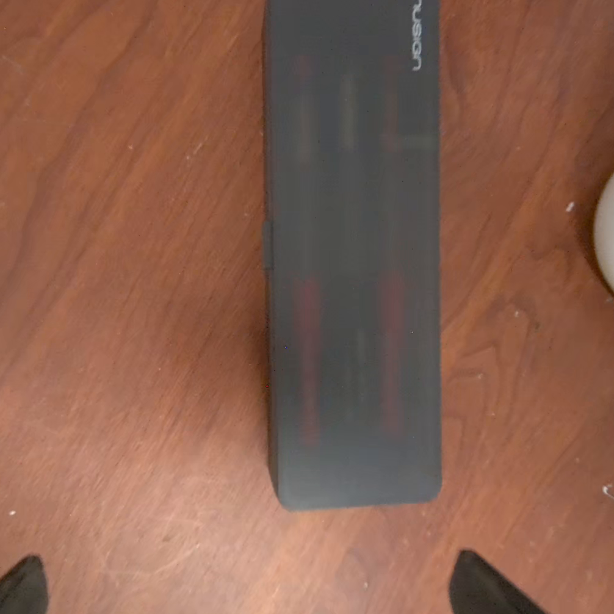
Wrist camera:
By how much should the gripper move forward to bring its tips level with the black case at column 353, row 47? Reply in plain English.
13.6 cm along the approach axis.

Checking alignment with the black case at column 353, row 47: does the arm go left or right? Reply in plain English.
Looks like right.

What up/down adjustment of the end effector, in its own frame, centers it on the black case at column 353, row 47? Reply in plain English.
Move 11.0 cm up.

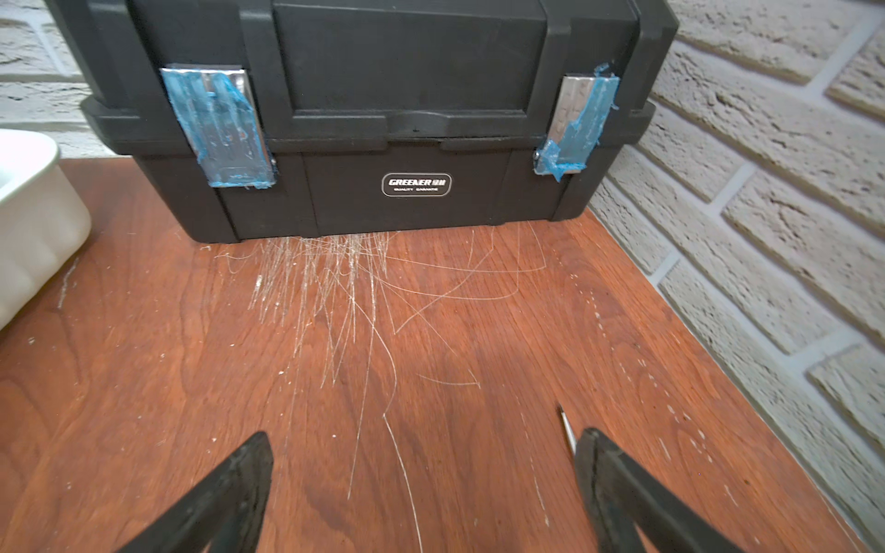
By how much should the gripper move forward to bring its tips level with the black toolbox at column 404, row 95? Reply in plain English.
16.7 cm along the approach axis.

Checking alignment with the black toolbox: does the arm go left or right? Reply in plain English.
Looks like left.

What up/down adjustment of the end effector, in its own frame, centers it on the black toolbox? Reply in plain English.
Move 9.4 cm up.

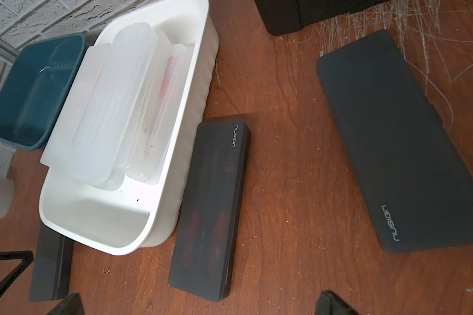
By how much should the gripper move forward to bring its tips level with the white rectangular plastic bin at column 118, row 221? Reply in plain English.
23.2 cm along the approach axis.

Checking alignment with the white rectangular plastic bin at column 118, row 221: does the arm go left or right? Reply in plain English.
Looks like left.

